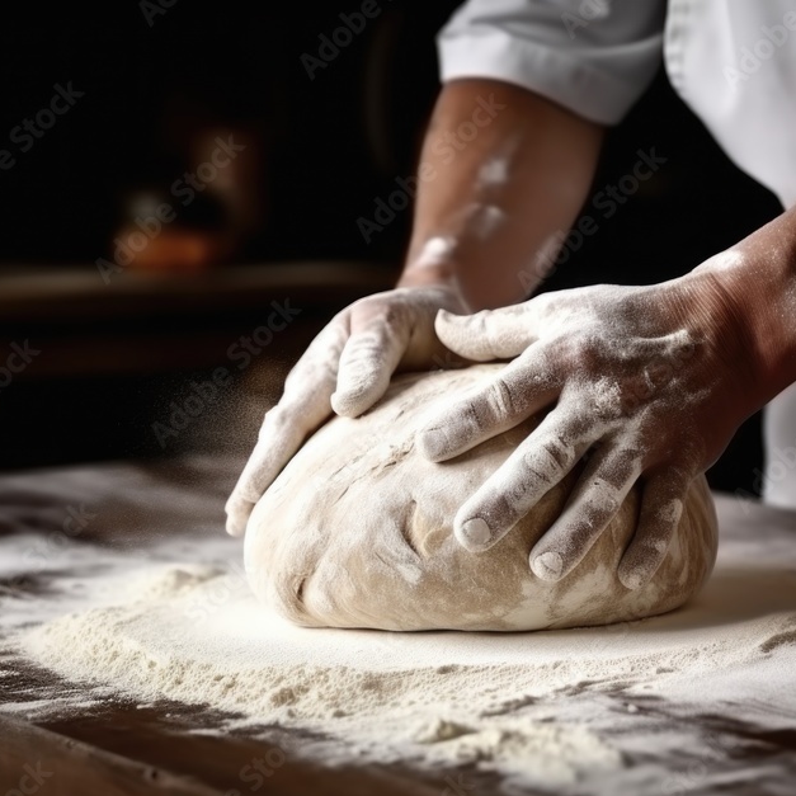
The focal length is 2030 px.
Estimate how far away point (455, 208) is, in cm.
145.3
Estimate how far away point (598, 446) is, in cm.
112.4
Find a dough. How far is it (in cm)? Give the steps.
Pixel: (411, 551)
Edges: (255, 509), (709, 570)
Size in pixels = sqrt((709 - 255)**2 + (570 - 509)**2) = 458 px
Real size ~ 26.0 cm
Distance from the camera = focal length * real size / size in pixels = 2030 * 26.0 / 458 = 115.2 cm
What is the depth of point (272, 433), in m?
1.243
